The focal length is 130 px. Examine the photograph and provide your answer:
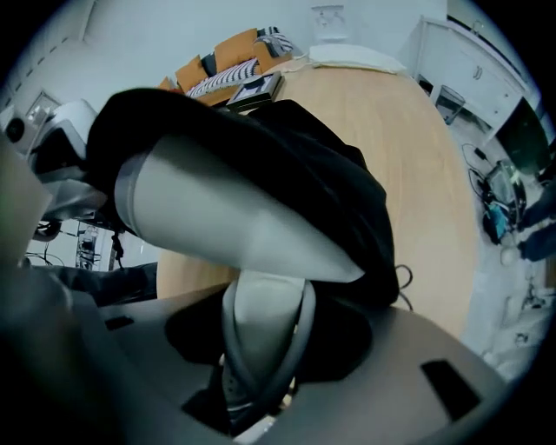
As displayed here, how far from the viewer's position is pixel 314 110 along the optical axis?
18.7 centimetres

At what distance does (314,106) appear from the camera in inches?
7.52

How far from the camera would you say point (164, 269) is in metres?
0.213

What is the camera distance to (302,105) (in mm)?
201

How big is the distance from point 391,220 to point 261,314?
0.152 meters

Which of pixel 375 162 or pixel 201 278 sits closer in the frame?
pixel 375 162

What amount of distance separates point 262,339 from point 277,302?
0.100 feet

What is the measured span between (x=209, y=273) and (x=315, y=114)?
31.2cm

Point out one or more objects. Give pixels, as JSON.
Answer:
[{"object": "grey hair dryer", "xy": [234, 218]}]

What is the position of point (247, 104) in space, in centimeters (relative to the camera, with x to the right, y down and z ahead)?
(-5.7, -26.3, 23.4)

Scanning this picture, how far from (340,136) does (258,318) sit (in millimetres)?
230

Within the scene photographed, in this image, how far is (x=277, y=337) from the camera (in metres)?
0.072

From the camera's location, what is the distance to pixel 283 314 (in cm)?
7.4

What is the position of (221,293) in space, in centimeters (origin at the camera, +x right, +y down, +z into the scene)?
(-3.7, 5.2, 8.6)

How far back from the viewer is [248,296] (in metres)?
0.075

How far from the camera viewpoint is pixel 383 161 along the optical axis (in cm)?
12.9
